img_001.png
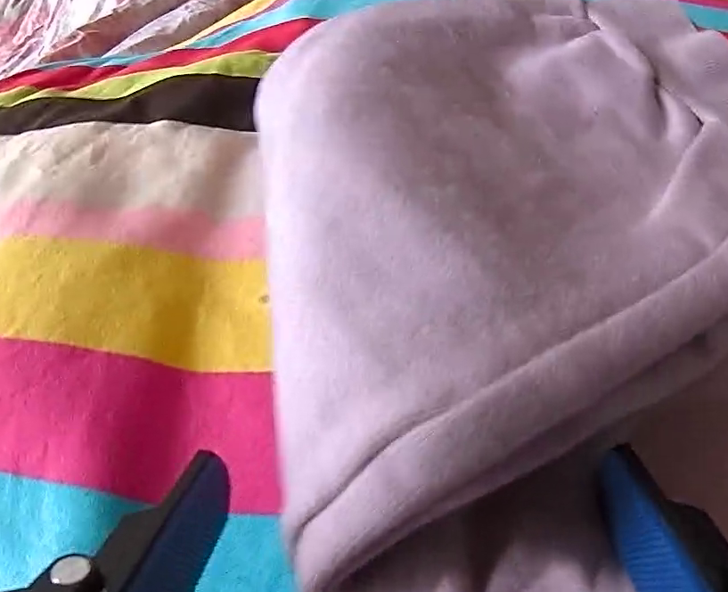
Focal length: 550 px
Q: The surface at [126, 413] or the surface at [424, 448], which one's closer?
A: In the depth comparison of the surface at [424, 448] and the surface at [126, 413], the closer one is the surface at [424, 448].
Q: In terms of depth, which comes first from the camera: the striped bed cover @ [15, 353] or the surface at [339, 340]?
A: Of the striped bed cover @ [15, 353] and the surface at [339, 340], nearest the camera position is the surface at [339, 340].
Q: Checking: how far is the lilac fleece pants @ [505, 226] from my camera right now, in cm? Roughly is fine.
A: Relative to the camera, the lilac fleece pants @ [505, 226] sit at a depth of 14 cm.
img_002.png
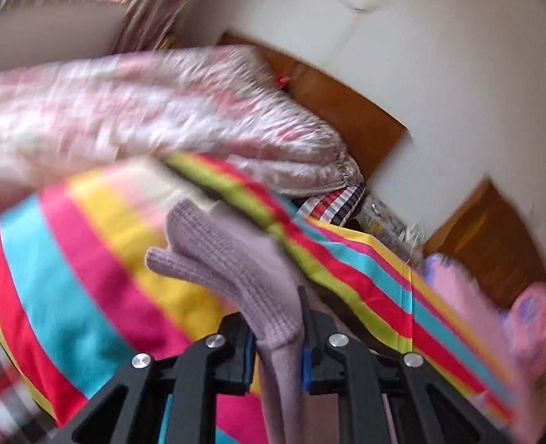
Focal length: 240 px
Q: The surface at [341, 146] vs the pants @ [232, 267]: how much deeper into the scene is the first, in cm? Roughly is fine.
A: The difference in camera distance, the surface at [341, 146] minus the pants @ [232, 267], is 124 cm.
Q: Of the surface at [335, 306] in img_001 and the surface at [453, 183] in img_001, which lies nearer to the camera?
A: In the depth comparison of the surface at [335, 306] in img_001 and the surface at [453, 183] in img_001, the closer one is the surface at [335, 306] in img_001.
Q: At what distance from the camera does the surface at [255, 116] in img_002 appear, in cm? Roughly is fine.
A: The scene depth at the surface at [255, 116] in img_002 is 118 cm.
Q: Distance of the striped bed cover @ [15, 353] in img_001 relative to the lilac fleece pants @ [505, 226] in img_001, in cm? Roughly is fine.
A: A string stretched from the lilac fleece pants @ [505, 226] in img_001 to the striped bed cover @ [15, 353] in img_001 would measure 15 cm.
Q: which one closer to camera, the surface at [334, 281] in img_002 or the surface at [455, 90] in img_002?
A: Of the surface at [334, 281] in img_002 and the surface at [455, 90] in img_002, the camera is closer to the surface at [334, 281] in img_002.
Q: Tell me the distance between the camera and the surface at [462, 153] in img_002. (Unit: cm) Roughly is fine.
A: The surface at [462, 153] in img_002 is at a depth of 116 cm.
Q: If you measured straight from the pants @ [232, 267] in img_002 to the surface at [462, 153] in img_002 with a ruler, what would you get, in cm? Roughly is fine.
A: A straight line from the pants @ [232, 267] in img_002 to the surface at [462, 153] in img_002 would be 167 cm long.
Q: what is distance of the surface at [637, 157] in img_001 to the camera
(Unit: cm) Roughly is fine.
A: Measured from the camera, the surface at [637, 157] in img_001 is 16 cm away.
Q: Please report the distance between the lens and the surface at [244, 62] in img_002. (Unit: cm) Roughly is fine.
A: The estimated depth of the surface at [244, 62] in img_002 from the camera is 127 cm.
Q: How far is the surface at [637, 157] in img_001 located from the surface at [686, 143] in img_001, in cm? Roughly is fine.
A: The direct distance between the surface at [637, 157] in img_001 and the surface at [686, 143] in img_001 works out to 2 cm.
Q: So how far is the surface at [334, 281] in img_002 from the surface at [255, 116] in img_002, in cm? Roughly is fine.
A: Measured point to point, the surface at [334, 281] in img_002 and the surface at [255, 116] in img_002 are 107 cm apart.
